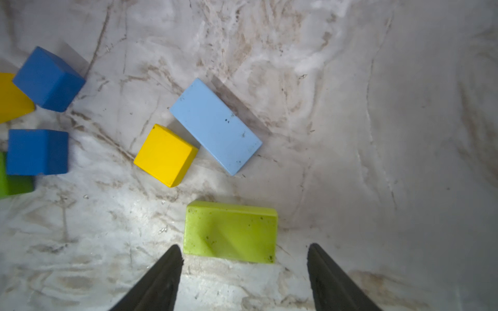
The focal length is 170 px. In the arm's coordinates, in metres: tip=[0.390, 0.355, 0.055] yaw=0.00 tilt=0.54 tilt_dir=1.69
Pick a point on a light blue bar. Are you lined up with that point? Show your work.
Light blue bar: at (215, 125)
Where the gripper would land: (245, 239)
Gap right in the image ≈ -0.020 m
Gap up in the image ≈ 0.070 m
Image right, in the arm's axes = (cos(yaw), sin(yaw)) = (cos(0.00), sin(0.00)) = (1.000, 0.000)
Image up, in the arm's axes = (-sin(yaw), cos(yaw)) = (0.000, 1.000)
Move = gap right × image right + gap up × image up = -0.020 × (1.000, 0.000) + 0.070 × (0.000, 1.000) = (-0.020, 0.070) m
New position = tip + move = (0.390, 0.355) + (-0.020, 0.070) = (0.370, 0.425) m
Distance to move = √((-0.020)² + 0.070²) = 0.073 m
Lined up (within 0.02 m)? 0.073 ≥ 0.02, so no
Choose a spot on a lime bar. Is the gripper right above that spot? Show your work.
Lime bar: at (230, 231)
Where the gripper would land: (245, 239)
Gap right in the image ≈ -0.010 m
Gap up in the image ≈ 0.005 m
Image right, in the arm's axes = (cos(yaw), sin(yaw)) = (cos(0.00), sin(0.00)) = (1.000, 0.000)
Image up, in the arm's axes = (-sin(yaw), cos(yaw)) = (0.000, 1.000)
Move = gap right × image right + gap up × image up = -0.010 × (1.000, 0.000) + 0.005 × (0.000, 1.000) = (-0.010, 0.005) m
New position = tip + move = (0.390, 0.355) + (-0.010, 0.005) = (0.380, 0.360) m
Distance to move = √((-0.010)² + 0.005²) = 0.011 m
Lined up (within 0.02 m)? 0.011 < 0.02, so yes
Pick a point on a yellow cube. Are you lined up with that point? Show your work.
Yellow cube: at (165, 155)
Where the gripper would land: (245, 239)
Gap right in the image ≈ -0.054 m
Gap up in the image ≈ 0.052 m
Image right, in the arm's axes = (cos(yaw), sin(yaw)) = (cos(0.00), sin(0.00)) = (1.000, 0.000)
Image up, in the arm's axes = (-sin(yaw), cos(yaw)) = (0.000, 1.000)
Move = gap right × image right + gap up × image up = -0.054 × (1.000, 0.000) + 0.052 × (0.000, 1.000) = (-0.054, 0.052) m
New position = tip + move = (0.390, 0.355) + (-0.054, 0.052) = (0.336, 0.407) m
Distance to move = √((-0.054)² + 0.052²) = 0.075 m
Lined up (within 0.02 m)? 0.075 ≥ 0.02, so no
